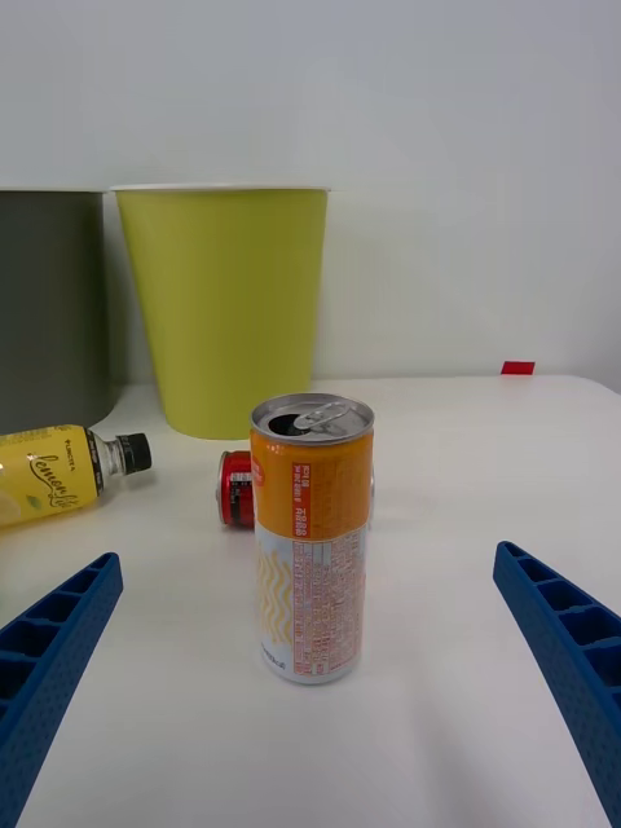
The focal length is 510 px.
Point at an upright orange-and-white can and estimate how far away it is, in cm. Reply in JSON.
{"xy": [313, 537], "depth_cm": 20.7}
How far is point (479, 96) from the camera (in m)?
0.547
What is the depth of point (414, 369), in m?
0.678
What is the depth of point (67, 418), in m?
0.506
